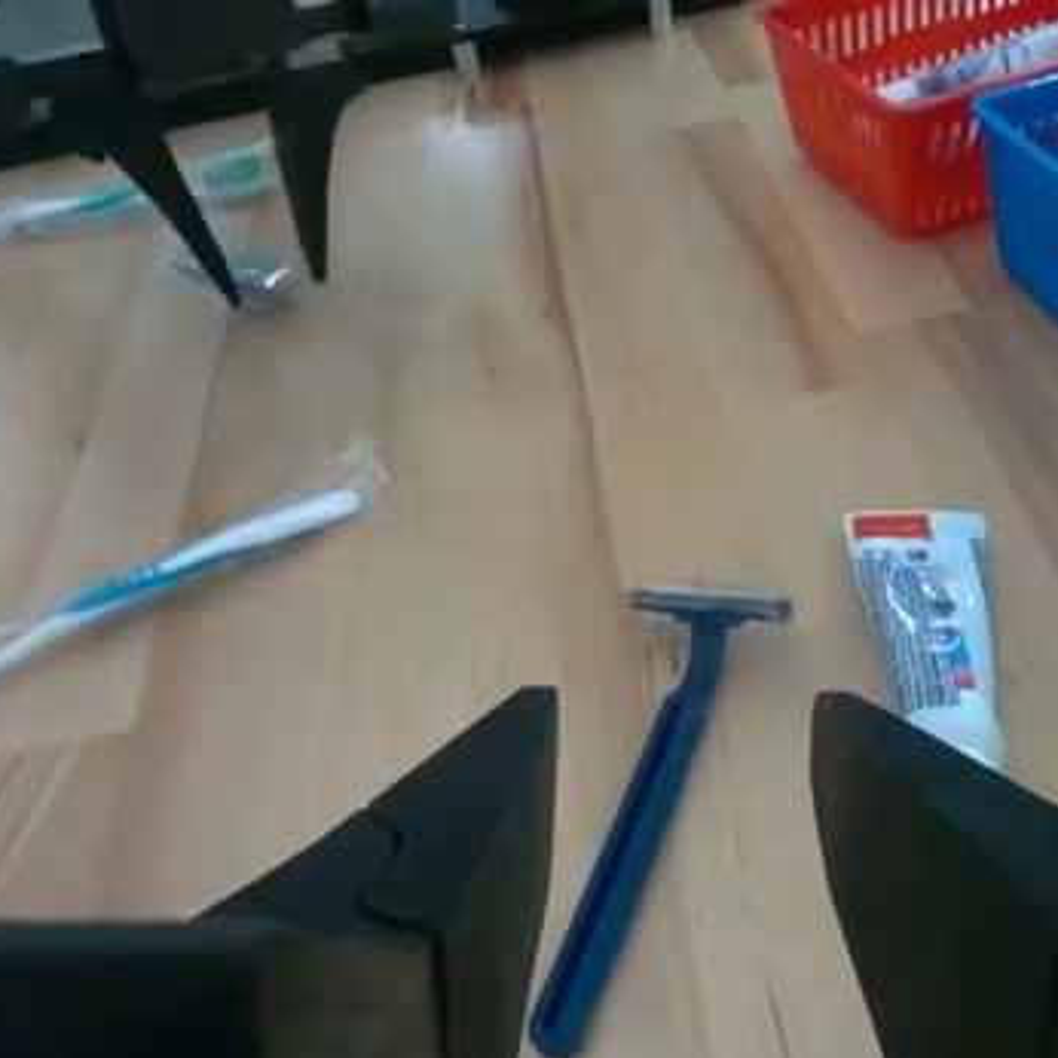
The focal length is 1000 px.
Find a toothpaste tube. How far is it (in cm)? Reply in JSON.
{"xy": [924, 625], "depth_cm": 23.3}
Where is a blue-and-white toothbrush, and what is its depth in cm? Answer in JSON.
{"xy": [102, 597], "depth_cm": 29.3}
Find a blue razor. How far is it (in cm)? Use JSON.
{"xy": [665, 775], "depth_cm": 23.2}
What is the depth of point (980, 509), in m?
0.276
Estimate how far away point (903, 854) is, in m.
0.081
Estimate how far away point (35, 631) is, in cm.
29.1
